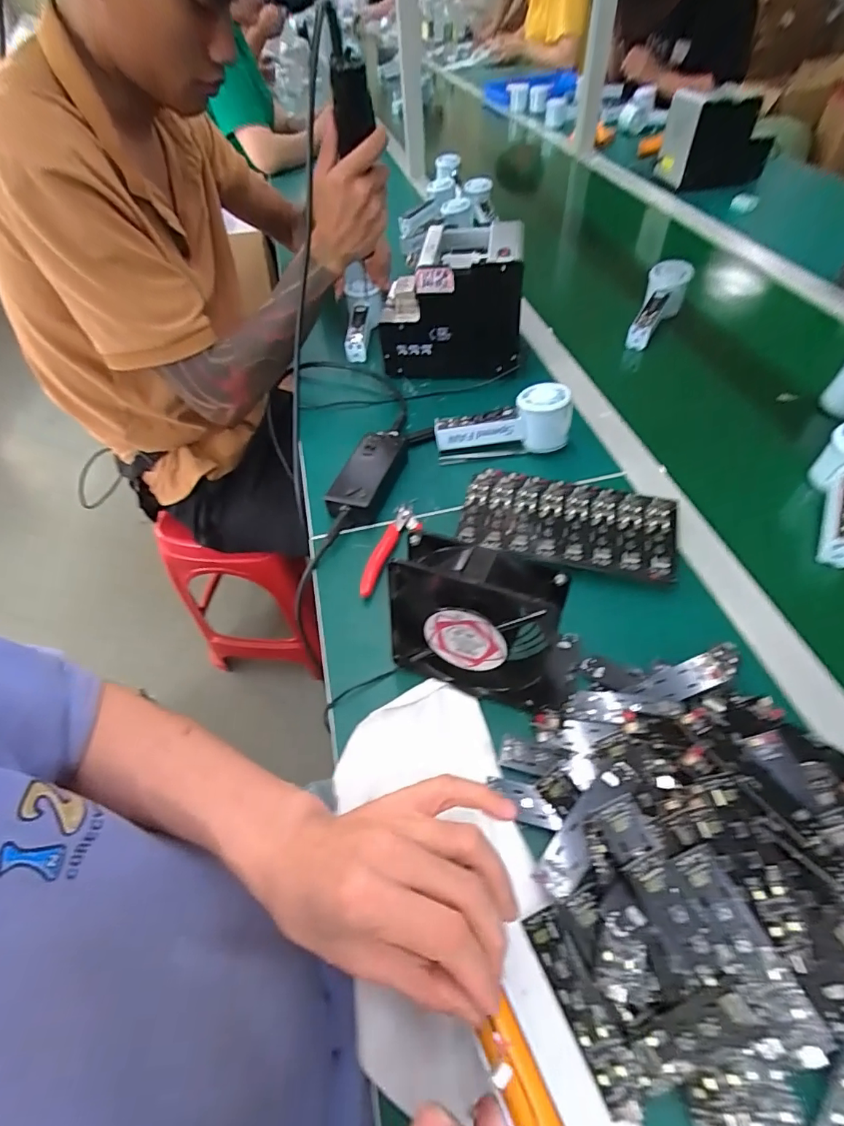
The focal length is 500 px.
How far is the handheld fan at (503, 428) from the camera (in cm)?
55.3
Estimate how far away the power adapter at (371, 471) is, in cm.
54.0
